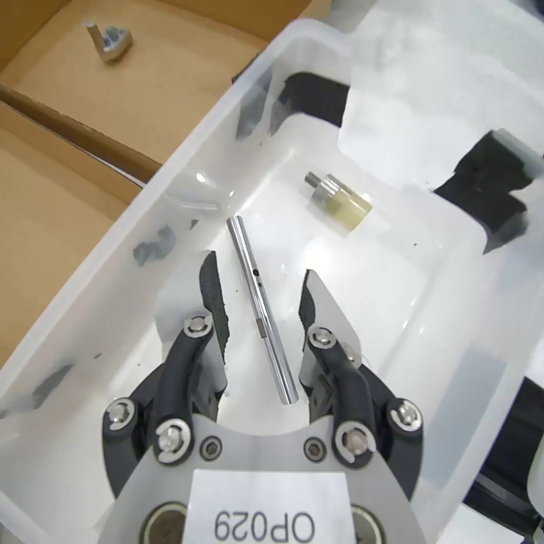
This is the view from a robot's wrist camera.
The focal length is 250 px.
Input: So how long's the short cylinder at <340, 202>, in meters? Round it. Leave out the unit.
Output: 0.06
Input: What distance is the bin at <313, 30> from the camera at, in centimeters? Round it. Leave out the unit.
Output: 14
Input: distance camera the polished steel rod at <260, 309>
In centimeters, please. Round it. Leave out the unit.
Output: 20
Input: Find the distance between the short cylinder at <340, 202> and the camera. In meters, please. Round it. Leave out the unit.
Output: 0.20
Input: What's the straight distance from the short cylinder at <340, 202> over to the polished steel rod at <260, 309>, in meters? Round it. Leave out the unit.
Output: 0.11
